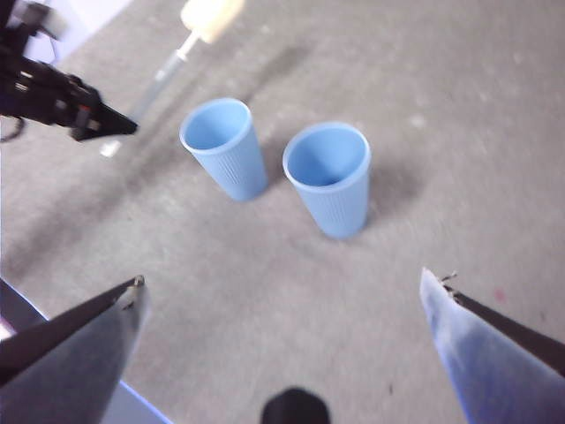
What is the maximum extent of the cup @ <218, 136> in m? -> 0.122 m or so.
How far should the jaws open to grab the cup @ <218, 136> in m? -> About 0.072 m, judging by the image.
